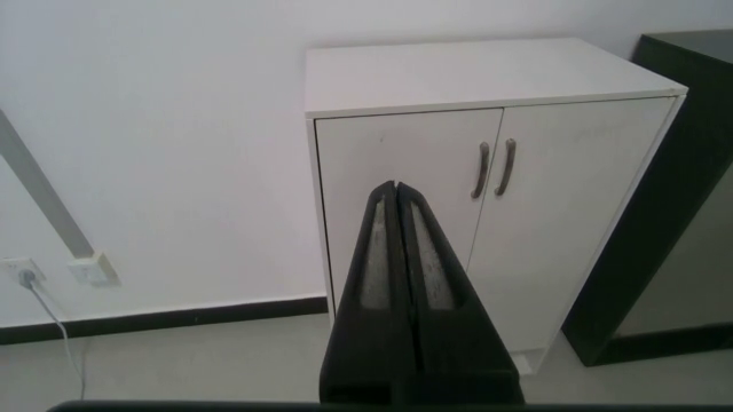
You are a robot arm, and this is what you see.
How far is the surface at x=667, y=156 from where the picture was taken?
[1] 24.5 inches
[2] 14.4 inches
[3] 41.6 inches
1
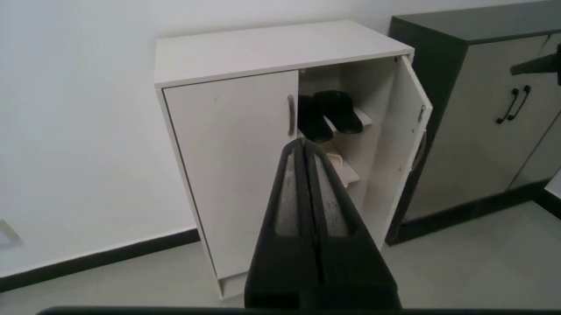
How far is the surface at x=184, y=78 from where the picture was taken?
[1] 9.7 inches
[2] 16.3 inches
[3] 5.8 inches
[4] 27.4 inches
2
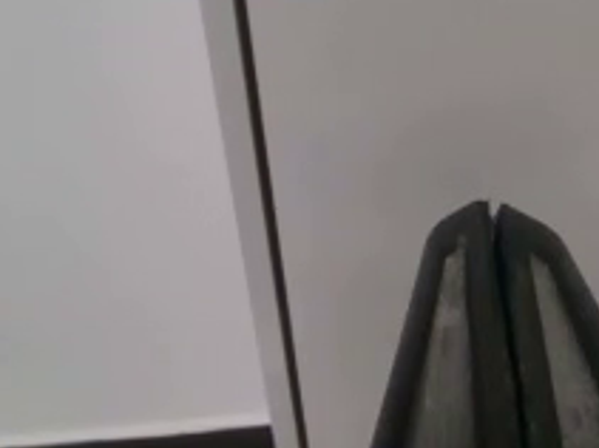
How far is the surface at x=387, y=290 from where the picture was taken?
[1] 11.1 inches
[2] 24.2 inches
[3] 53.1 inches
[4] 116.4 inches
1
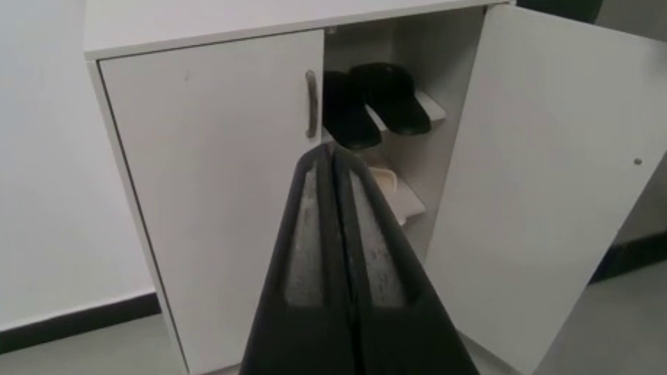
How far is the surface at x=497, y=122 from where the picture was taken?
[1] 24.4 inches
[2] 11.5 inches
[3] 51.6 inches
1
